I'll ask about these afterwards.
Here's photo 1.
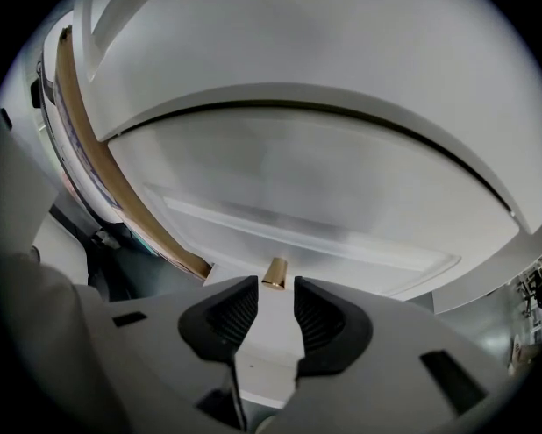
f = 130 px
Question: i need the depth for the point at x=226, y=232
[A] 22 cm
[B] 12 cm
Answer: [B]

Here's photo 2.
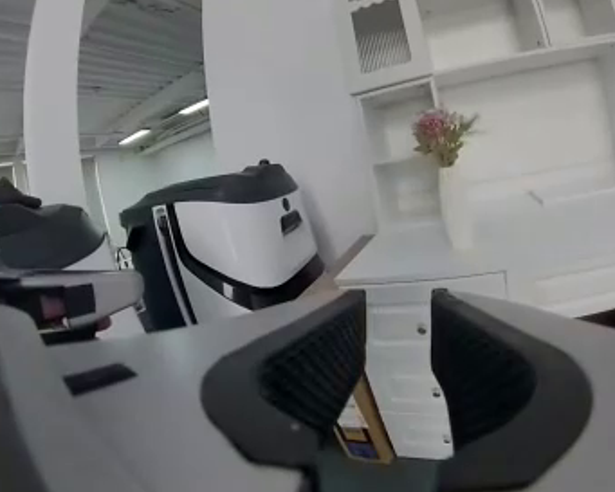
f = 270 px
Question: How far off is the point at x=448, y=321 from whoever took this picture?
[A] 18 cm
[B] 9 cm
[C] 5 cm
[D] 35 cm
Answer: [B]

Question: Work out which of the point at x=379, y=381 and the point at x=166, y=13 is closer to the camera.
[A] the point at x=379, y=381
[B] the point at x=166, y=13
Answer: [A]

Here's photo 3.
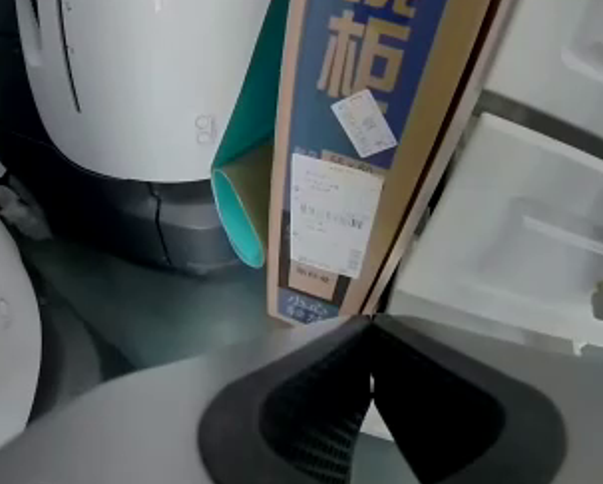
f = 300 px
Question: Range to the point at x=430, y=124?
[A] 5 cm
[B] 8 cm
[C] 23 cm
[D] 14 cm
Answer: [C]

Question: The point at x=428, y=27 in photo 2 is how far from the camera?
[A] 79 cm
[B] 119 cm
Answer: [A]

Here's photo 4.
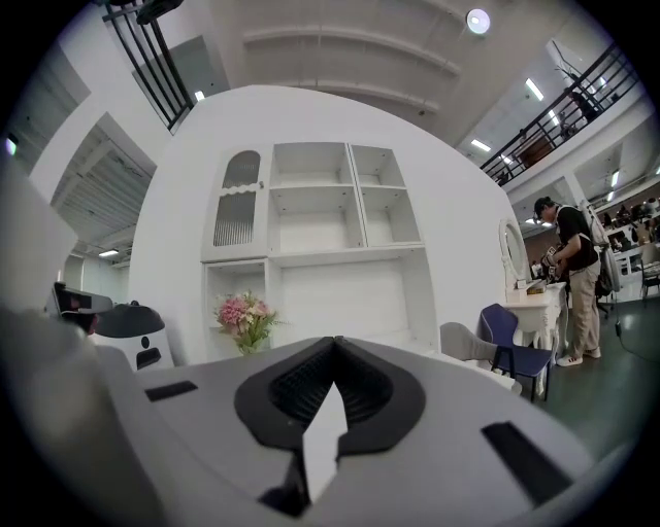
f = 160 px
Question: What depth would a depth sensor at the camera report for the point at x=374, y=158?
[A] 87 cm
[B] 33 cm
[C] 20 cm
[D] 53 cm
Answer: [A]

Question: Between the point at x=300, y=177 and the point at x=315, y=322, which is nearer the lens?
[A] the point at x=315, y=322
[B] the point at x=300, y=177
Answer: [A]

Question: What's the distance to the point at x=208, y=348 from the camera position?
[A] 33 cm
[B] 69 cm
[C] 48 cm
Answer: [C]

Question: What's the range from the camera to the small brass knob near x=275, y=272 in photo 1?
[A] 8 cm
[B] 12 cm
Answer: [B]

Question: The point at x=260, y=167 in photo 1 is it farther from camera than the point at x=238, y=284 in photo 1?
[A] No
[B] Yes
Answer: [A]

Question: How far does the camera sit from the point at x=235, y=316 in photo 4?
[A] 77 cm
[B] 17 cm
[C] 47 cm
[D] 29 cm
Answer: [D]

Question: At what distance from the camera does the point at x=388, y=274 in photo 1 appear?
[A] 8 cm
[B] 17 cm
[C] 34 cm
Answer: [A]

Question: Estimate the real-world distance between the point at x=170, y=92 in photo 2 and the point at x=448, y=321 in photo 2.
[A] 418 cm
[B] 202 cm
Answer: [A]

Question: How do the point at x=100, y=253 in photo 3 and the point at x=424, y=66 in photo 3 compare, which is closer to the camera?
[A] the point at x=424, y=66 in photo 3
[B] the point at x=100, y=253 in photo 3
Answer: [A]

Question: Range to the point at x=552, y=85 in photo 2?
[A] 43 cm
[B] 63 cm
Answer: [B]

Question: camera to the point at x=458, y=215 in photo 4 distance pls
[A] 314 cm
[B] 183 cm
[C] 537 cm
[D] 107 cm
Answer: [D]

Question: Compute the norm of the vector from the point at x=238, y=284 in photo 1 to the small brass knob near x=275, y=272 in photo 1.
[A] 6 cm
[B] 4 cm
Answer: [B]

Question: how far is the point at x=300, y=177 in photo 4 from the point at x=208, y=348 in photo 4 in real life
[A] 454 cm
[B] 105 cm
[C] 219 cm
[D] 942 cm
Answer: [B]

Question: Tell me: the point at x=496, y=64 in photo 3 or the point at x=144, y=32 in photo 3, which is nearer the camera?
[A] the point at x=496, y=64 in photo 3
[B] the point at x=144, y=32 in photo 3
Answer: [A]

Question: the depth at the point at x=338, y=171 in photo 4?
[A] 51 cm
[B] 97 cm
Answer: [B]

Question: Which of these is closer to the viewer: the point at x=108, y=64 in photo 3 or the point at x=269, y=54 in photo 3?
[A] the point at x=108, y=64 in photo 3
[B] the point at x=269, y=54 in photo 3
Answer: [B]

